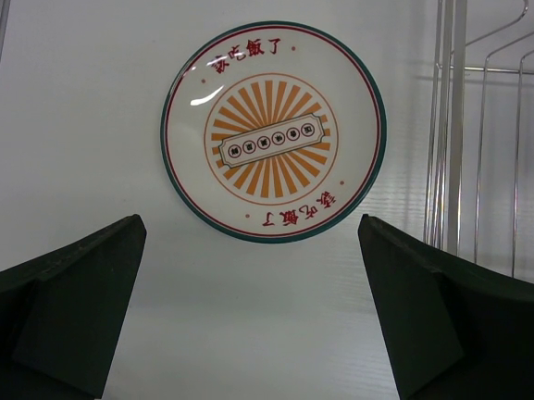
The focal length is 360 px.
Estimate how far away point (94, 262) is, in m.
0.11
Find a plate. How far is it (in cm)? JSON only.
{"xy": [274, 127], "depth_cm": 33.9}
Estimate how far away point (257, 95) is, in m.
0.34
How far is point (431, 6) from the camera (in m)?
0.34
